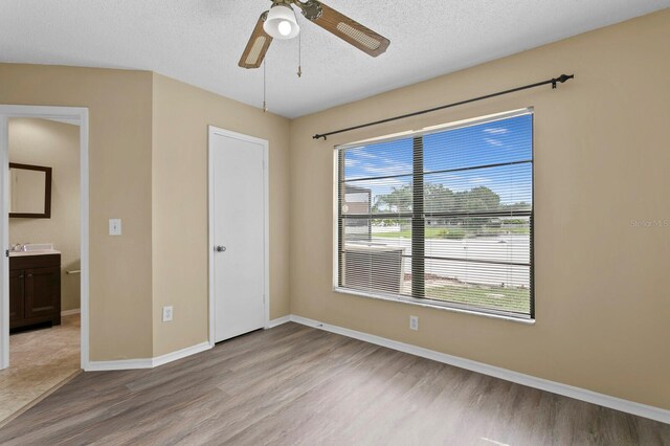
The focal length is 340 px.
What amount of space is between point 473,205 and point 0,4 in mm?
3492

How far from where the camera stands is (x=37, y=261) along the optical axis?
381 centimetres

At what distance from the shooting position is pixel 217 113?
3453mm

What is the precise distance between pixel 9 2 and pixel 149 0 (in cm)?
82

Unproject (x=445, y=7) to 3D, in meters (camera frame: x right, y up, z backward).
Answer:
(0.68, 1.33, -2.08)

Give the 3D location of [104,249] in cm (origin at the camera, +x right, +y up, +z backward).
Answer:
(-195, -23, -285)

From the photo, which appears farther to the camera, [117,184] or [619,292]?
[117,184]

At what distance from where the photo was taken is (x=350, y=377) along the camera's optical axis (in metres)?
2.73

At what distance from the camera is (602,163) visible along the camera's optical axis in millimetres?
2285

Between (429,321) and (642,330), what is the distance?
4.79 ft

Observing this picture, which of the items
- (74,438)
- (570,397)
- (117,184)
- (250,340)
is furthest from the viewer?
(250,340)

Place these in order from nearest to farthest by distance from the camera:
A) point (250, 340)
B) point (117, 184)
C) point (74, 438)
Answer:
point (74, 438) → point (117, 184) → point (250, 340)

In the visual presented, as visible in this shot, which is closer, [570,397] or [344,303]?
[570,397]

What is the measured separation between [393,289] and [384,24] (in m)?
2.33

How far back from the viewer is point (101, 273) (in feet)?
9.34

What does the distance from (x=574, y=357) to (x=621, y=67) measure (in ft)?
6.53

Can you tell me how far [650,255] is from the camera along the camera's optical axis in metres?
2.13

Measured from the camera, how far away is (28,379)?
2645 mm

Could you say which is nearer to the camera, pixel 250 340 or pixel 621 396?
pixel 621 396

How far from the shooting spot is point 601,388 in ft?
7.48

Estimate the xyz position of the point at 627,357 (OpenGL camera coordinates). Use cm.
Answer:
(190, -88, -219)

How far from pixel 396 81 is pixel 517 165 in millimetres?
1320

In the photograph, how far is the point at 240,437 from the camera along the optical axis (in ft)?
6.48
